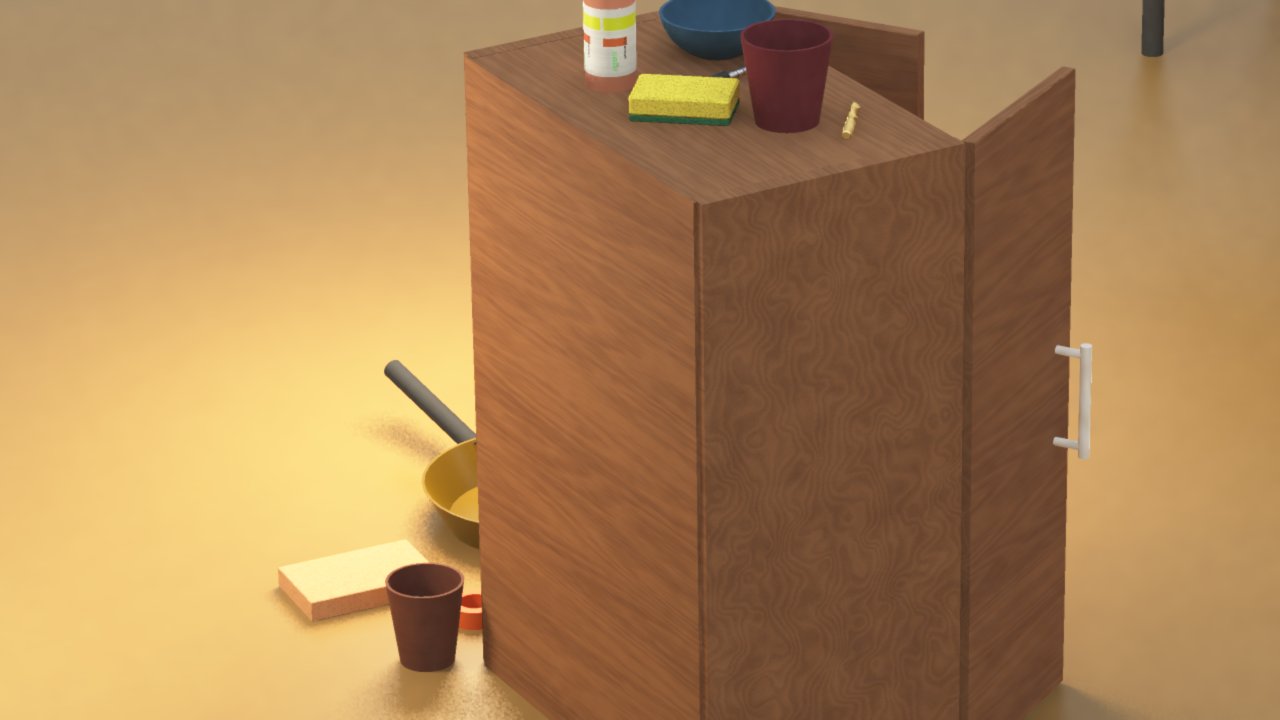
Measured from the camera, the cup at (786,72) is 4.46 m away.
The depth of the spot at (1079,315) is 5.69 m.
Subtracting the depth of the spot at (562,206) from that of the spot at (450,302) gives 1.19 m.
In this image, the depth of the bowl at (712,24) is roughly 4.71 m.
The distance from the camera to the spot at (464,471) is 5.30 m.
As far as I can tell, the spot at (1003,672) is 4.75 m from the camera.
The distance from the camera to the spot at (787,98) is 4.47 m.
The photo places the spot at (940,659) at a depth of 4.66 m.
